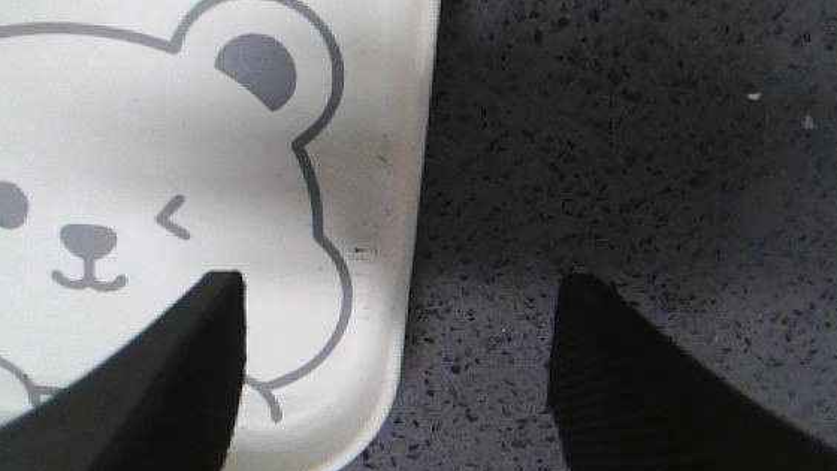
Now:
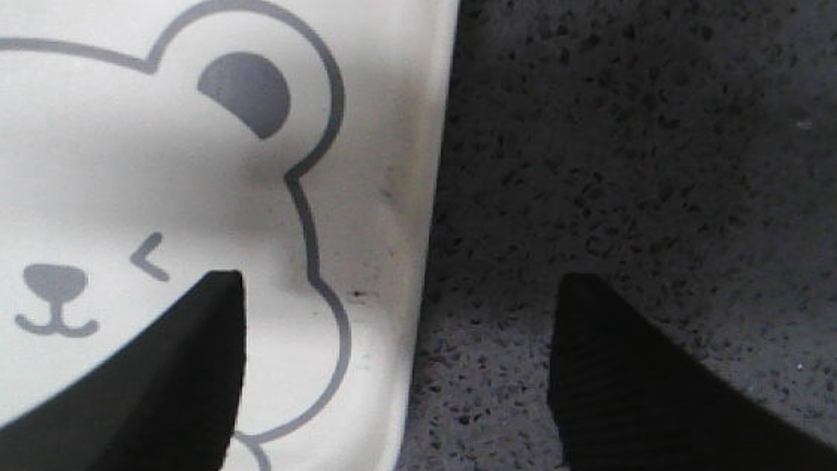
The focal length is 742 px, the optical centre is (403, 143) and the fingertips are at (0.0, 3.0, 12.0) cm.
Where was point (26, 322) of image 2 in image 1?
[61, 277]
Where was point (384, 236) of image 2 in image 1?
[380, 197]
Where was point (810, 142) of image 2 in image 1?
[759, 112]
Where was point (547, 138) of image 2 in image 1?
[525, 110]
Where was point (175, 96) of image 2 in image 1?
[195, 73]
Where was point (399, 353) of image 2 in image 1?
[395, 306]
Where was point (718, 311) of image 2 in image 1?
[682, 266]
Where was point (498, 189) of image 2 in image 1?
[482, 156]
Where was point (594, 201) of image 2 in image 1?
[568, 166]
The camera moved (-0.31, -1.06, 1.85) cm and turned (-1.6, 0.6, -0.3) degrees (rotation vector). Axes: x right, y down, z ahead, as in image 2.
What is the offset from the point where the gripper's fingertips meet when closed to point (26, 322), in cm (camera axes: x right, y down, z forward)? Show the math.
Match in image 1: (61, 277)
Lens distortion: small
Without the rotation = (61, 277) rotated by (1.6, -0.6, 0.3) degrees = (52, 254)
Disparity in y = 254 - 322 = -68 px
Pixels from centre = 254 - 143 = 111 px
Depth = (focal length · move down - pixels from centre · move ahead) / disparity = (742 · (-1.06) - 111 · 1.85) / (-68) = (-786.52 - 205.35) / (-68) = -991.87 / (-68) = 14.6 cm
Right of the camera = (x - centre x) · depth / focal length = (26 - 403) · 14.6 / 742 = -7.4 cm
Down from the camera = (y - centre y) · depth / focal length = (322 - 143) · 14.6 / 742 = 3.5 cm
Offset = (right, down, depth) - fingertips = (-7.4, 3.5, 14.6) - (0.0, 3.0, 12.0) = (-7.4, 0.5, 2.6) cm
Between the fingers? no
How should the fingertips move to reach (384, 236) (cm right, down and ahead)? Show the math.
Match in image 1: (380, 197)
Lens distortion: small
Without the rotation = (380, 197) rotated by (1.6, -0.6, 0.3) degrees = (372, 176)
Disparity in y = 176 - 236 = -60 px
Pixels from centre = 176 - 143 = 33 px
Depth = (focal length · move down - pixels from centre · move ahead) / disparity = (742 · (-1.06) - 33 · 1.85) / (-60) = (-786.52 - 61.05) / (-60) = -847.57 / (-60) = 14.1 cm
Right of the camera = (x - centre x) · depth / focal length = (384 - 403) · 14.1 / 742 = -0.4 cm
Down from the camera = (y - centre y) · depth / focal length = (236 - 143) · 14.1 / 742 = 1.8 cm
Offset = (right, down, depth) - fingertips = (-0.4, 1.8, 14.1) - (0.0, 3.0, 12.0) = (-0.4, -1.2, 2.1) cm
Between the fingers? no
